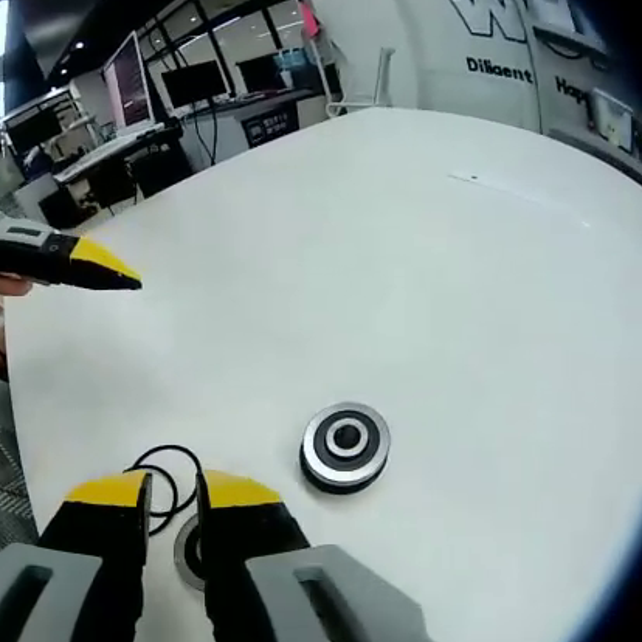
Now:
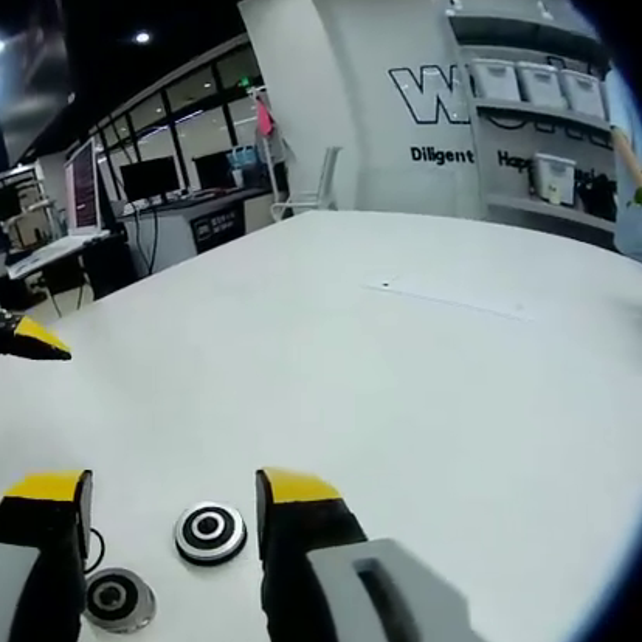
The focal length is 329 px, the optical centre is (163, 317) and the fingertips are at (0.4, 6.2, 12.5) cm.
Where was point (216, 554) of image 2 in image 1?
[355, 478]
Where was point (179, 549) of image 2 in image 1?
[305, 471]
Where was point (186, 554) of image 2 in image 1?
[316, 476]
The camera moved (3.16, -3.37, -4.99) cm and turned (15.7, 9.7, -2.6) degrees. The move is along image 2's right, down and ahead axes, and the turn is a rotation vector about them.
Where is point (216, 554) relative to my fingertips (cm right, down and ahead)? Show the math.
Match in image 1: (355, 478)
Lens distortion: too large to triangulate
Depth ≈ 14.8 cm
Right of the camera ≈ 3.0 cm
Down from the camera ≈ 13.3 cm
From the fingertips = (right, down, depth) − fingertips = (3.0, 13.3, 14.8) − (0.4, 6.2, 12.5) = (2.6, 7.1, 2.3) cm
Between the fingers? no
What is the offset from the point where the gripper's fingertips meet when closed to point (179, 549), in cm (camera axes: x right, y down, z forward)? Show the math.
Match in image 1: (305, 471)
Lens distortion: too large to triangulate
Depth ≈ 16.3 cm
Right of the camera ≈ 0.9 cm
Down from the camera ≈ 14.1 cm
From the fingertips = (right, down, depth) − fingertips = (0.9, 14.1, 16.3) − (0.4, 6.2, 12.5) = (0.5, 7.9, 3.8) cm
Between the fingers? no
